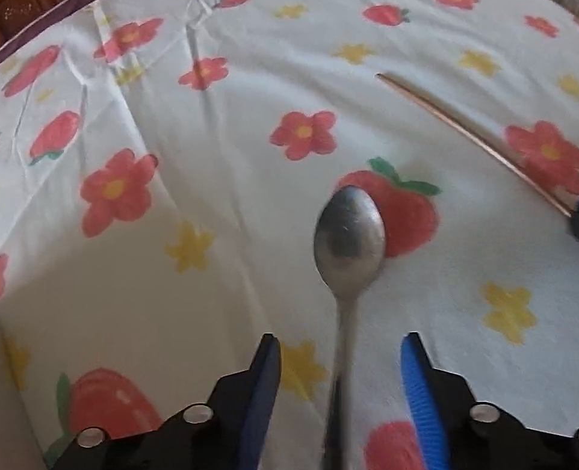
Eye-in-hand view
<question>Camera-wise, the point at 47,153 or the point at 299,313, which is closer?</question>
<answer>point at 299,313</answer>
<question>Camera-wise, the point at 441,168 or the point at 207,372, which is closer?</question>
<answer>point at 207,372</answer>
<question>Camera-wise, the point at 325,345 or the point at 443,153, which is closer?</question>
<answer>point at 325,345</answer>
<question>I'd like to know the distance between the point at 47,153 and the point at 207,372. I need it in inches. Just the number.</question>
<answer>7.9</answer>
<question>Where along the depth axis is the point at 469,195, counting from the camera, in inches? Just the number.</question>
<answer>6.3</answer>
